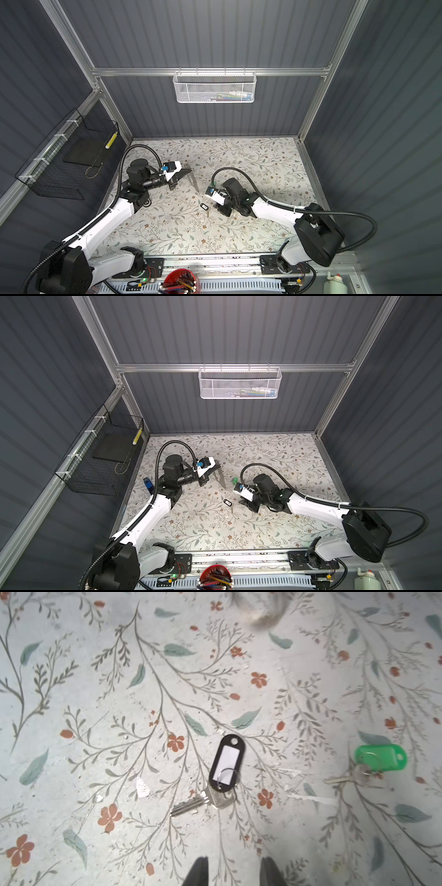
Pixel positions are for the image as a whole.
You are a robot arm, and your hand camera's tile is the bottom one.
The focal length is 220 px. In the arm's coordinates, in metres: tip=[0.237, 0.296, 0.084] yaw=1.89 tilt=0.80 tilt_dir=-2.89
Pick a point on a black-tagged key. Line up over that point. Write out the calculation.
Black-tagged key: at (225, 764)
Going straight down, the gripper lands at: (225, 850)
Gap right in the picture ≈ 0.000 m
Gap up in the picture ≈ 0.062 m
Picture right, in the arm's axes = (cos(yaw), sin(yaw)) = (cos(1.89), sin(1.89)) = (-0.314, 0.949)
Picture up, in the arm's axes = (-sin(yaw), cos(yaw)) = (-0.949, -0.314)
Move = gap right * picture right + gap up * picture up = 0.000 * (-0.314, 0.949) + 0.062 * (-0.949, -0.314) = (-0.059, -0.019) m
New position = tip + move = (0.237, 0.296) + (-0.059, -0.019) = (0.178, 0.277) m
Distance to move = sqrt((-0.059)^2 + (-0.019)^2) = 0.062 m
Lined up before moving (within 0.02 m)? 0.062 >= 0.02, so no
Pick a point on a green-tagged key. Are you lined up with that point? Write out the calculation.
Green-tagged key: at (378, 760)
Going straight down, the gripper lands at: (225, 850)
Gap right in the picture ≈ 0.132 m
Gap up in the picture ≈ 0.068 m
Picture right, in the arm's axes = (cos(yaw), sin(yaw)) = (cos(1.89), sin(1.89)) = (-0.314, 0.949)
Picture up, in the arm's axes = (-sin(yaw), cos(yaw)) = (-0.949, -0.314)
Move = gap right * picture right + gap up * picture up = 0.132 * (-0.314, 0.949) + 0.068 * (-0.949, -0.314) = (-0.106, 0.104) m
New position = tip + move = (0.237, 0.296) + (-0.106, 0.104) = (0.131, 0.400) m
Distance to move = sqrt((-0.106)^2 + 0.104^2) = 0.148 m
Lined up (within 0.02 m)? 0.148 >= 0.02, so no
